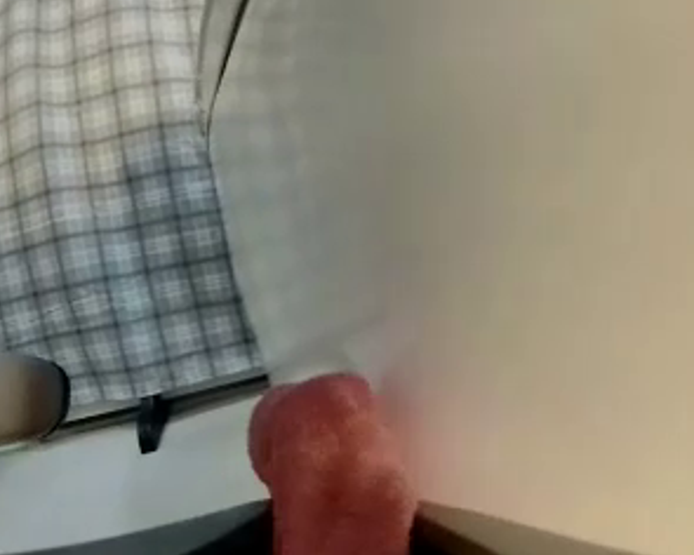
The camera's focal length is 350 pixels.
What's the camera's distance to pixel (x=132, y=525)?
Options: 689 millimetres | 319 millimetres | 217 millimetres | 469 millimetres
319 millimetres
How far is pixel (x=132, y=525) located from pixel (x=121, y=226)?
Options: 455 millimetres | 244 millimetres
455 millimetres
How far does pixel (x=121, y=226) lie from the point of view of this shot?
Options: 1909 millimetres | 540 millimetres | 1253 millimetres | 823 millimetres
540 millimetres
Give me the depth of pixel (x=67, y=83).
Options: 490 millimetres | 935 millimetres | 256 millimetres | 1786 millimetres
490 millimetres
